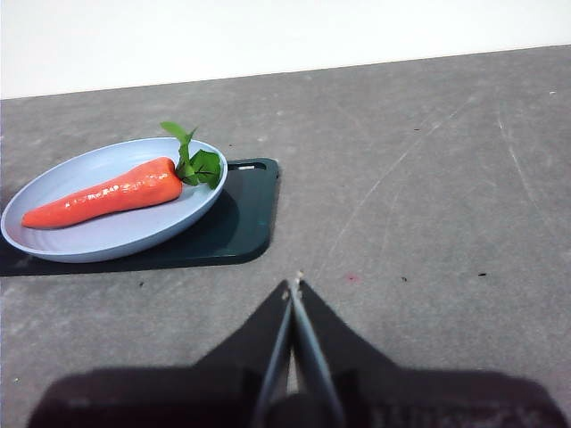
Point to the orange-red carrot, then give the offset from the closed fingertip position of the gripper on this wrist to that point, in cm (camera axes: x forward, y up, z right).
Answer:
(103, 195), offset (23.3, 4.5, -16.8)

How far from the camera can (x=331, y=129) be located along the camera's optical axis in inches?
19.77

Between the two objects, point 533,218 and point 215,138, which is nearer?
point 533,218

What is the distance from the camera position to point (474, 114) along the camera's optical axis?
0.49 metres

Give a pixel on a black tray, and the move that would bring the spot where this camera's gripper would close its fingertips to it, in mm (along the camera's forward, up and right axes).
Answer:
(240, 228), offset (221, 16, -46)

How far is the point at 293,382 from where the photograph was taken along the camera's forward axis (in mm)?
228

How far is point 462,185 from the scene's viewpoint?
367mm

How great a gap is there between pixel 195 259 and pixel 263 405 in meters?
0.25

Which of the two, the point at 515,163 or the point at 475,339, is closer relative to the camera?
the point at 475,339

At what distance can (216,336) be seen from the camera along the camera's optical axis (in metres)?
0.26

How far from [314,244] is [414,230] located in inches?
3.20

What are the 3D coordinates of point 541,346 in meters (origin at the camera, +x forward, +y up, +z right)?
(0.228, -0.076, 0.141)

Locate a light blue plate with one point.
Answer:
(108,239)

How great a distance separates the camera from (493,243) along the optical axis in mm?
301

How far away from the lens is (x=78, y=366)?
0.25 m

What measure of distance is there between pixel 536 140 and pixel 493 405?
44.3 cm

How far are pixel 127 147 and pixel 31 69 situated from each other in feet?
1.52

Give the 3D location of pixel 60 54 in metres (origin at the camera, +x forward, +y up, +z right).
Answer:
(0.727, 0.285, -0.418)

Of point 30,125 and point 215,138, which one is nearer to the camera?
point 215,138

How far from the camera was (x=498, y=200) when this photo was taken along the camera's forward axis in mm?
344
